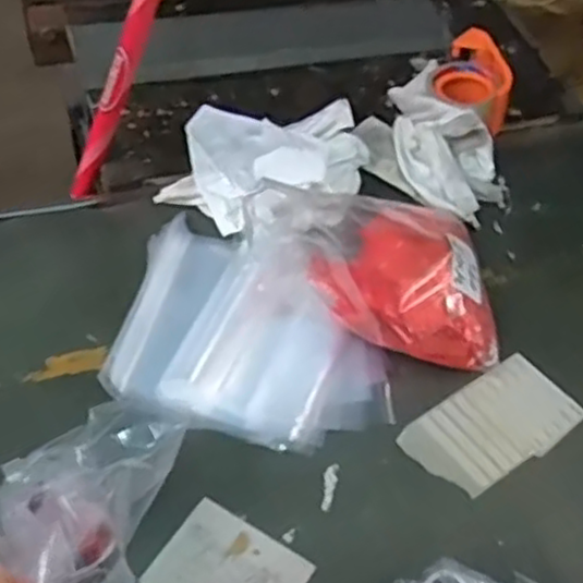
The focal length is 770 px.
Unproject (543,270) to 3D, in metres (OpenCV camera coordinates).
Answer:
(0.257, -0.019, 0.795)

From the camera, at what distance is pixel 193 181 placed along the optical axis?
796 mm

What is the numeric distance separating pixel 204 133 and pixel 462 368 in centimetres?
39.7

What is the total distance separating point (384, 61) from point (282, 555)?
25.76 inches

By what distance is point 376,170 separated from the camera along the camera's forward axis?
834 millimetres

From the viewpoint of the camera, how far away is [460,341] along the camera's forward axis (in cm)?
68.2

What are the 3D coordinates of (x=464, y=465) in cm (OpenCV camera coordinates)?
(14.6, 14.8, 64.1)

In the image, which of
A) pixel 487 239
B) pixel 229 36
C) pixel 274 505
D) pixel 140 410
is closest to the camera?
pixel 140 410

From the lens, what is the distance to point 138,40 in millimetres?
733

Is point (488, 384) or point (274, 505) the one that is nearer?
point (274, 505)

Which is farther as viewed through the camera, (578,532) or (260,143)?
(260,143)

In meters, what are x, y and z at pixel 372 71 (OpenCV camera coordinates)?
(0.100, -0.270, 0.988)

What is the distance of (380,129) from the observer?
2.936 ft

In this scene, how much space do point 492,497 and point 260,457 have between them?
194 mm

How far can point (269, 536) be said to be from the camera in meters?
0.586

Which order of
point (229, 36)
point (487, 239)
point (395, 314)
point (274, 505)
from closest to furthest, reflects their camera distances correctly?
point (274, 505) → point (395, 314) → point (487, 239) → point (229, 36)

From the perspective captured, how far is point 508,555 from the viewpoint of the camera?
1.967 ft

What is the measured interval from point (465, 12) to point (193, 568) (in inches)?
32.67

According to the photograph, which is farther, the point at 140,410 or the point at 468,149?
the point at 468,149

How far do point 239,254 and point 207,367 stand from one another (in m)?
0.148

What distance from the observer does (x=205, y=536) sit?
58.1cm

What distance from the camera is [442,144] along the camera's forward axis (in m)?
0.831

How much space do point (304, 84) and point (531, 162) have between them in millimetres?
300
